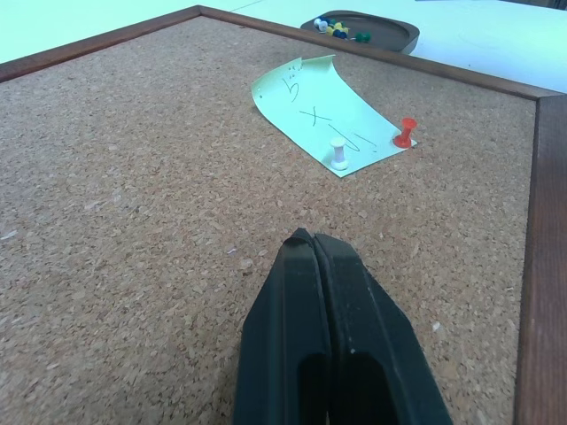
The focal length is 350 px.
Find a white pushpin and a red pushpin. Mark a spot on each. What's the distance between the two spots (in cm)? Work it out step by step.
White pushpin: at (339, 163), depth ~ 14.9 cm
Red pushpin: at (402, 141), depth ~ 16.2 cm
Difference across the image ~ 3.4 cm
Depth difference = 16.2 - 14.9 = 1.3 cm
Total distance = sqrt(difference across the image**2 + depth difference**2) = sqrt(3.4**2 + 1.3**2) = 3.6 cm
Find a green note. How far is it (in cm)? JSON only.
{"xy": [304, 97], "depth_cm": 18.3}
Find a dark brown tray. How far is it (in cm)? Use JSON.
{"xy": [394, 35], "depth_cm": 29.3}
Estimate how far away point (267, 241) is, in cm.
11.6
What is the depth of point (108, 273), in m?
0.104
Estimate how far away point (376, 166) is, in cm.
15.0
